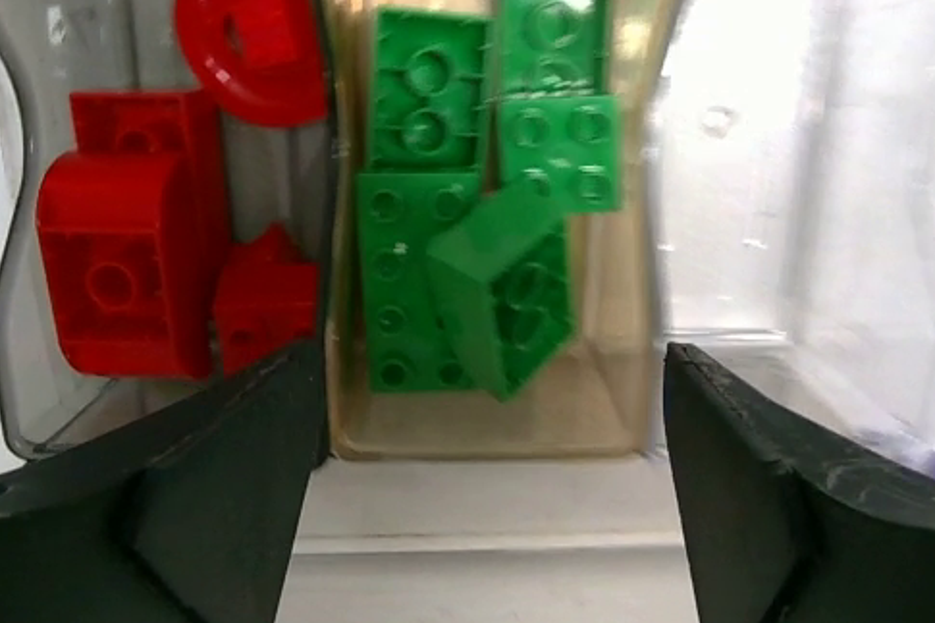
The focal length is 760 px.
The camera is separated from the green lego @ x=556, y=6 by 20.7 cm.
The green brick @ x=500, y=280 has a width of 3.4 cm.
